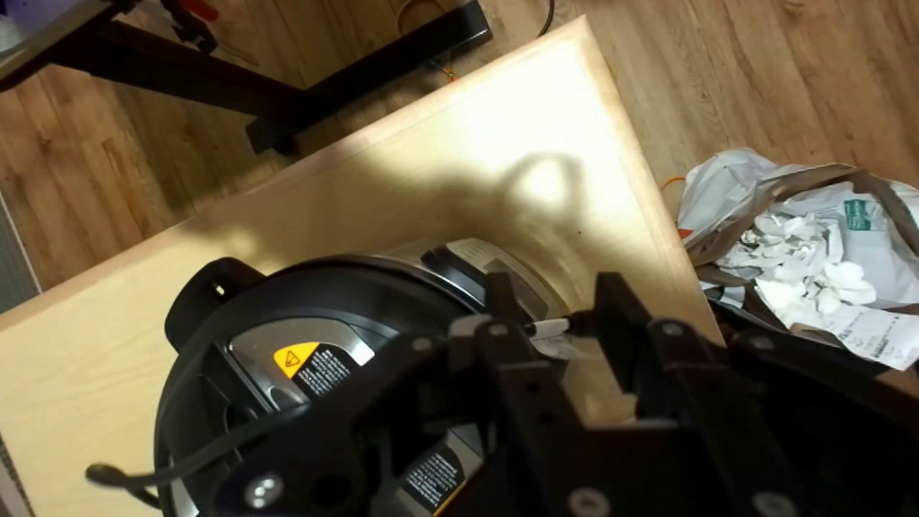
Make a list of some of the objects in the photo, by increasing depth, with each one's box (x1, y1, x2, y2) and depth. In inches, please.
- white paper receipt: [823, 304, 919, 371]; 27.5 in
- black metal table leg: [50, 21, 302, 121]; 29.9 in
- paper trash bag: [678, 149, 919, 370]; 38.1 in
- black metal table leg: [246, 1, 492, 153]; 47.2 in

